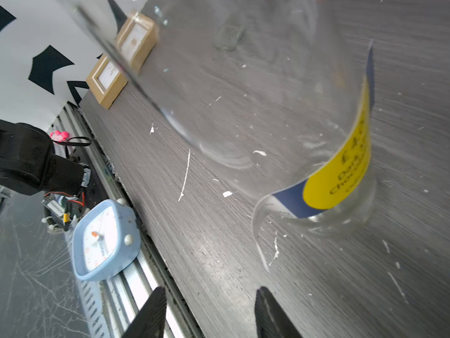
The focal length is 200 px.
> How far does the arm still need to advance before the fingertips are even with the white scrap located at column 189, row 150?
around 22 cm
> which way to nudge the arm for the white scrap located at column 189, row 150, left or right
left
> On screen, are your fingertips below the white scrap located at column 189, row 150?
yes
